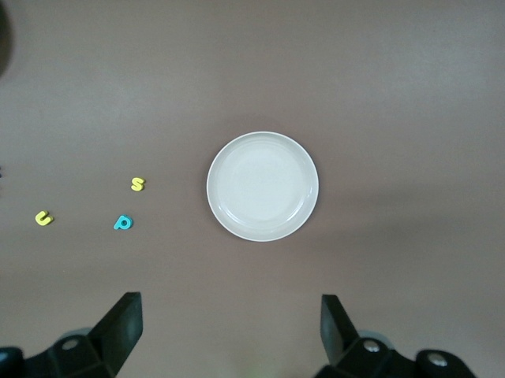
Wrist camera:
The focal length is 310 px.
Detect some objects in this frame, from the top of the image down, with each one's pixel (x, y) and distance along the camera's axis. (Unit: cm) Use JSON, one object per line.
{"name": "white plate", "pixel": [262, 186], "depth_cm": 56.0}
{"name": "yellow letter c", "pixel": [43, 218], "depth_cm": 56.2}
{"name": "blue letter", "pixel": [124, 222], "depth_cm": 57.1}

